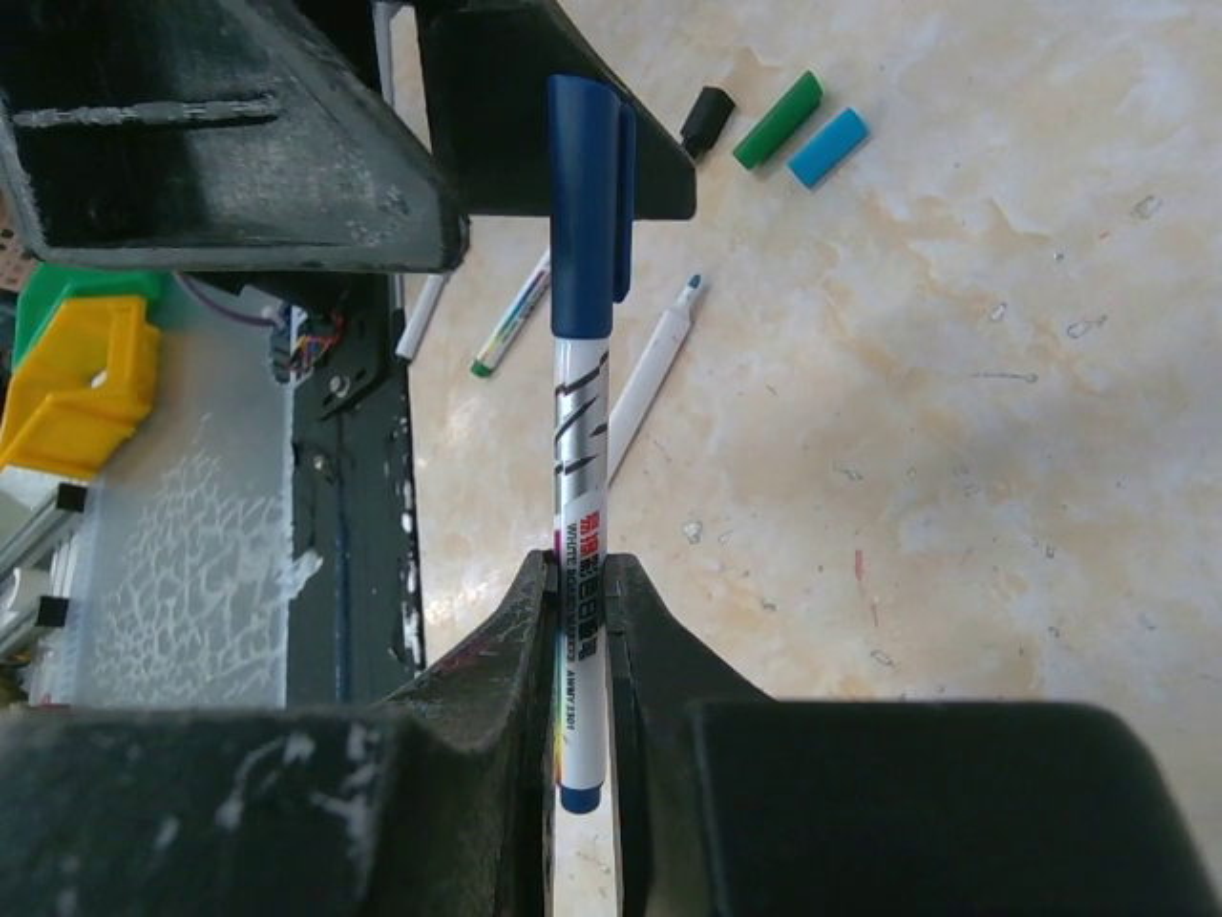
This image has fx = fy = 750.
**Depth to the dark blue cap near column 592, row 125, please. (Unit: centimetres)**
11.9 cm

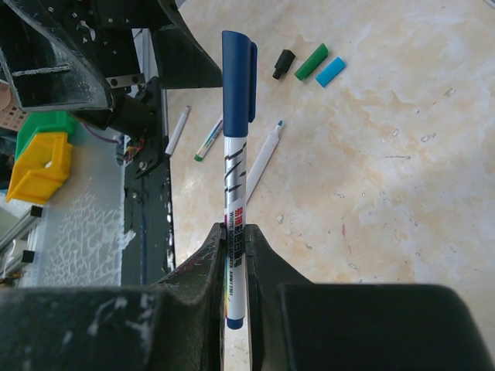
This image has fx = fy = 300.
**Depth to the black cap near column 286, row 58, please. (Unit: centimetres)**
34.6 cm

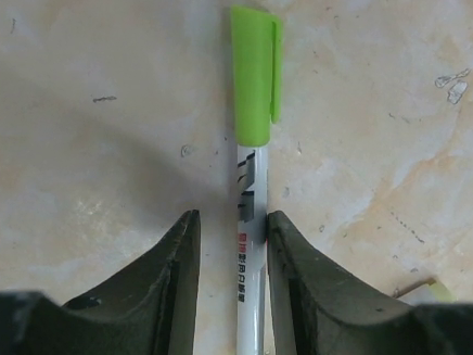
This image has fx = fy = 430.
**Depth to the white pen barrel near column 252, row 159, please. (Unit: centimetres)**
14.0 cm

